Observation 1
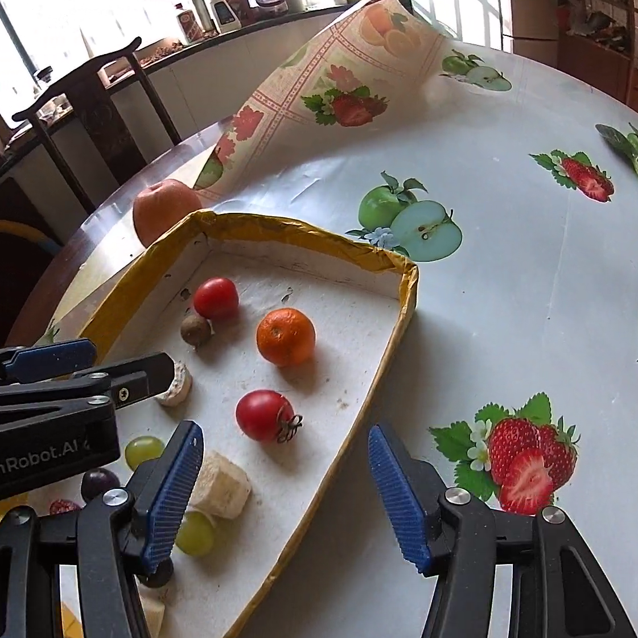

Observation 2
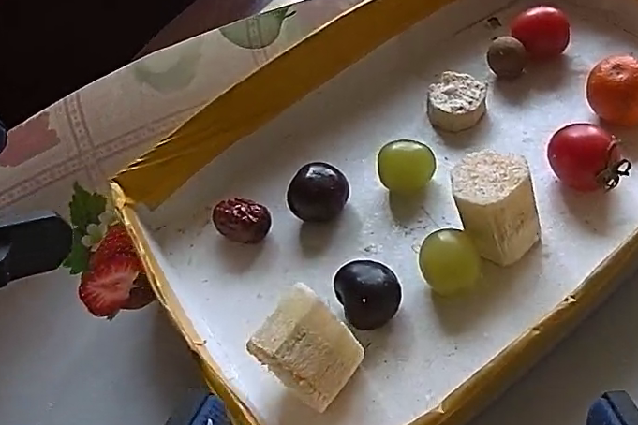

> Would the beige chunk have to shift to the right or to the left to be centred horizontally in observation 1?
right
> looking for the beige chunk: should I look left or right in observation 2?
right
